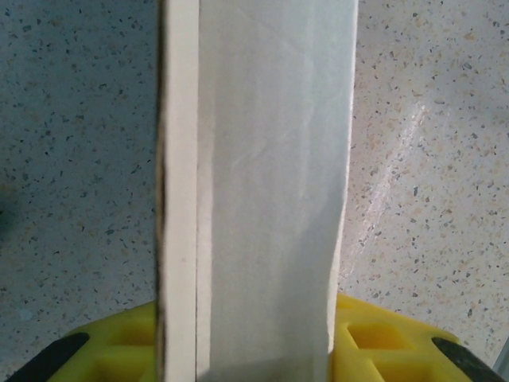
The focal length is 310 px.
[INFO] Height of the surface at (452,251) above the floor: 0.0 cm
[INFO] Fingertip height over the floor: 9.3 cm
